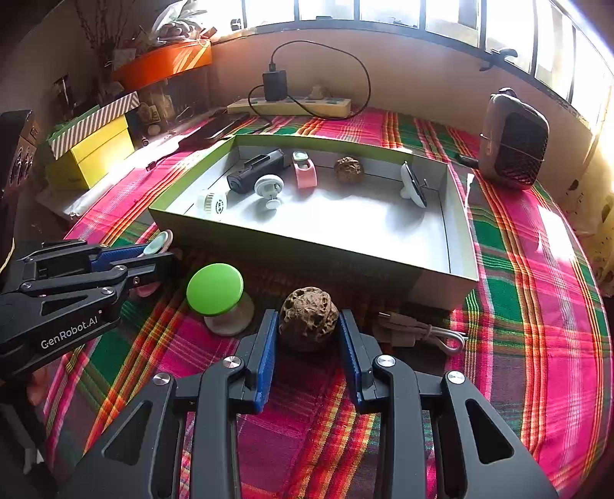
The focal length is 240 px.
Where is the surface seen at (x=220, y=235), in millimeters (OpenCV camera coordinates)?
(-57, -15, 153)

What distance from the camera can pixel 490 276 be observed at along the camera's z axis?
149 millimetres

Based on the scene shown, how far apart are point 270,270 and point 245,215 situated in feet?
0.21

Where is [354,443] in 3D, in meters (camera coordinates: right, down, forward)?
(0.025, 0.094, 0.090)

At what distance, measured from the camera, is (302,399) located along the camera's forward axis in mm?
108

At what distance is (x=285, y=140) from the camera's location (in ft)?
0.78

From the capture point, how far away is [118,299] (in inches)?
3.42

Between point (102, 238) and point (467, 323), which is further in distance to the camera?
point (102, 238)

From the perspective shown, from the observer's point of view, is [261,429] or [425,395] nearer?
[425,395]

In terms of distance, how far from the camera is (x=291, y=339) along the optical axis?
4.24 inches

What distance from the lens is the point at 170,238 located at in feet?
0.48

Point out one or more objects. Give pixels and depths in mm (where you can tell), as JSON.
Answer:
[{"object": "box", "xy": [307, 249], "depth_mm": 133}, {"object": "charger", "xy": [275, 86], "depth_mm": 383}, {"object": "brown mesh speaker", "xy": [514, 142]}, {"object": "brown walnut", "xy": [309, 319], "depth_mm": 105}, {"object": "white cable", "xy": [418, 331]}]

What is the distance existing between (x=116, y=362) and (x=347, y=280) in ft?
0.57

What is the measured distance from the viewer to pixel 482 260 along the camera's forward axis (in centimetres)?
16.1

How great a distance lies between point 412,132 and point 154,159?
45.3 cm

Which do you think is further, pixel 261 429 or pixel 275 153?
pixel 275 153

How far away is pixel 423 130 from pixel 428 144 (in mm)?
83

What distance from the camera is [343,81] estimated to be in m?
0.42
